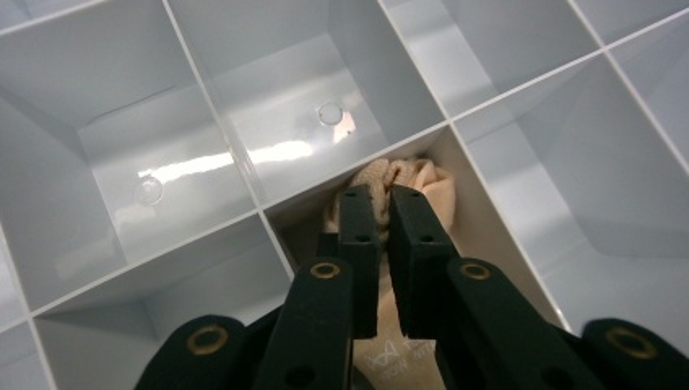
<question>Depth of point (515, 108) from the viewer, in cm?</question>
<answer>About 13.5 centimeters.</answer>
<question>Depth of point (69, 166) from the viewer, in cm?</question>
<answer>About 13.4 centimeters.</answer>
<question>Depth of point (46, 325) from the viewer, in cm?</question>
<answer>About 8.9 centimeters.</answer>
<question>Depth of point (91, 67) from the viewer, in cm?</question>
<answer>About 12.6 centimeters.</answer>
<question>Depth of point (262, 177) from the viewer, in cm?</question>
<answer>About 15.3 centimeters.</answer>
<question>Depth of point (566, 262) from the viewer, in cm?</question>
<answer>About 15.5 centimeters.</answer>
